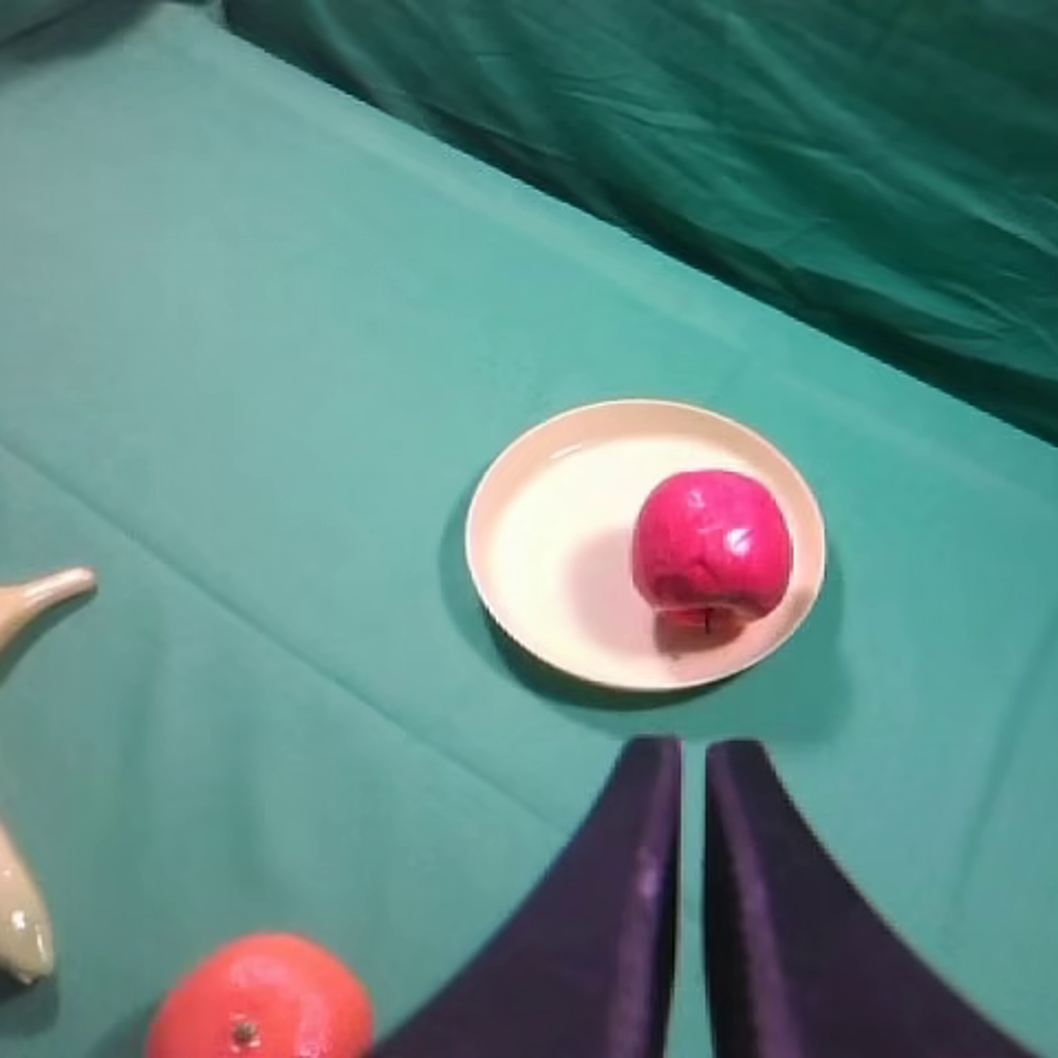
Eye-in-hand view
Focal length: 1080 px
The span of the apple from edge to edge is 0.073 meters.
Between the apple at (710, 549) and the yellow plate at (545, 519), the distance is 0.124 meters.
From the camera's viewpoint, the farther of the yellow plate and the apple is the yellow plate.
